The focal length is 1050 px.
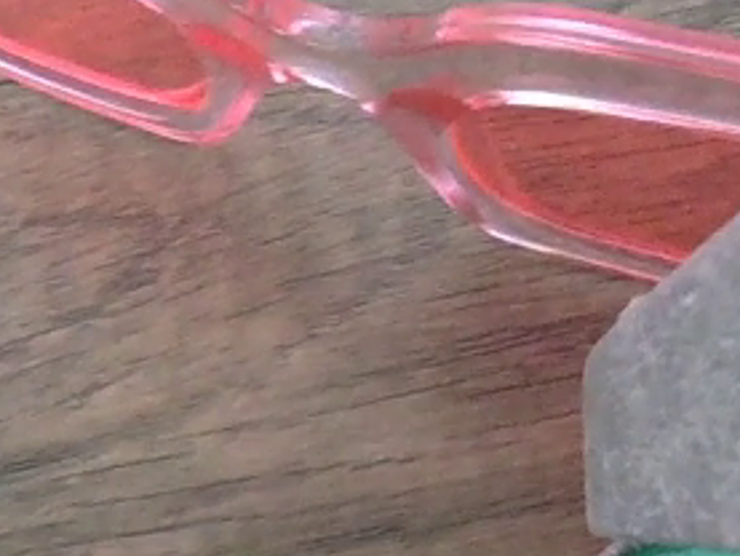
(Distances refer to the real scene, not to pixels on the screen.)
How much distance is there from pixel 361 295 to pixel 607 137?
0.115 ft

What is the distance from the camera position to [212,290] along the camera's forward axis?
12.1 cm

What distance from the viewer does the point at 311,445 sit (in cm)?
11.4

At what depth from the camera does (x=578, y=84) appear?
86 millimetres

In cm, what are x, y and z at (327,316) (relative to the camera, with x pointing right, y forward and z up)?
(-0.5, 12.0, -0.5)

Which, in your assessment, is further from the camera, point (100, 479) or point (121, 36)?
point (121, 36)

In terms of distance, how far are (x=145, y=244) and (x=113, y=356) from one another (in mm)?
14

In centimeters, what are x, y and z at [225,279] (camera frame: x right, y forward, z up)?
(-1.7, 12.2, 0.0)

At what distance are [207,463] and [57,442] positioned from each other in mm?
17

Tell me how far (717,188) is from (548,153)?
2.0 cm

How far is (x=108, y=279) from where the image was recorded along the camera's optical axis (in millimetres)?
122

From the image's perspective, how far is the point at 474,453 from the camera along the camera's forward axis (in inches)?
4.47

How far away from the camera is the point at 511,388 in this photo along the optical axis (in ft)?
0.380

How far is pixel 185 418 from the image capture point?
11.6 centimetres

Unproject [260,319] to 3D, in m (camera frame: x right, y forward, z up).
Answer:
(-0.012, 0.120, -0.005)

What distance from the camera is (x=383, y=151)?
12.7 cm

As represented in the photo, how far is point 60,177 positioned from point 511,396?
2.35 inches

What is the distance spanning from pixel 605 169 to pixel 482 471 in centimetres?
3.9

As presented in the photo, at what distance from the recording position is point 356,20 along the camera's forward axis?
131 mm
